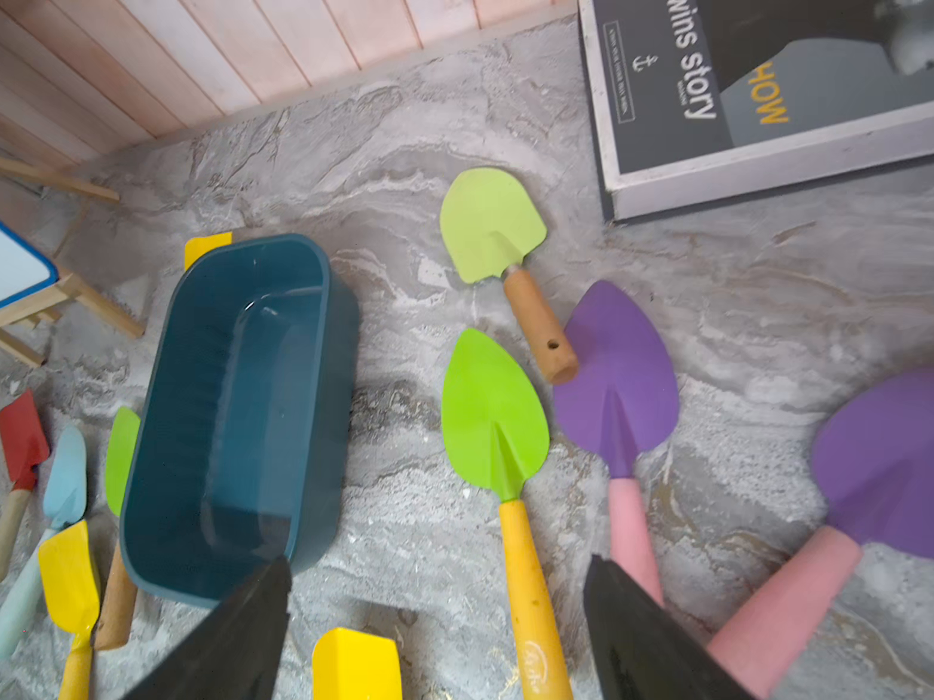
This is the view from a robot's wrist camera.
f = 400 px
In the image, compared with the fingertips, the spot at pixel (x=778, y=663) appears lower.
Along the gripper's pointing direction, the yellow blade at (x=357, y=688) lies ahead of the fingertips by 81 mm.
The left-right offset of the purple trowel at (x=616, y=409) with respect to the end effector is 109 mm right.
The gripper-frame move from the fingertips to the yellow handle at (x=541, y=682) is 51 mm right, 144 mm down and 51 mm forward.
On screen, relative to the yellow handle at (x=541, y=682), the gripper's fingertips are higher.
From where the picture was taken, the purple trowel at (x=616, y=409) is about 252 mm away.
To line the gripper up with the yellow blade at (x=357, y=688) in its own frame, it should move 55 mm left and 214 mm down.
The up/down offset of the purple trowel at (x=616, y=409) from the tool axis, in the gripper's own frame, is 54 mm down.
